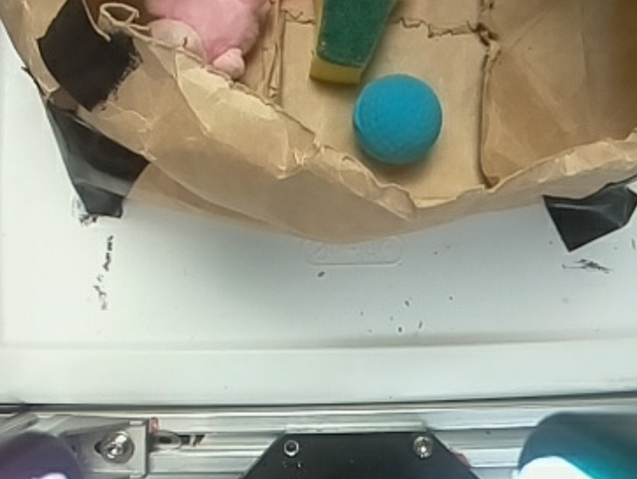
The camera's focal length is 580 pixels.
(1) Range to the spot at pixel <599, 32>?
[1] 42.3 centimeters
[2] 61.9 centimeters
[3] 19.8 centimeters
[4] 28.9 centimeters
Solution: [4] 28.9 centimeters
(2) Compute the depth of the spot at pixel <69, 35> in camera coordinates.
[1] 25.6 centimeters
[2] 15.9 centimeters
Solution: [2] 15.9 centimeters
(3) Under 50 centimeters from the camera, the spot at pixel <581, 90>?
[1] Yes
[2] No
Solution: [1] Yes
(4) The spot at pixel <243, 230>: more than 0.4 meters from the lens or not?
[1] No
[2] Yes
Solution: [1] No
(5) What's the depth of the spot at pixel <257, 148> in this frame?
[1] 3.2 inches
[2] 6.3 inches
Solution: [2] 6.3 inches
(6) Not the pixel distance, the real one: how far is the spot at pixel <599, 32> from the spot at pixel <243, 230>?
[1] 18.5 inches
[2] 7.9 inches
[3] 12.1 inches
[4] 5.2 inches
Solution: [2] 7.9 inches
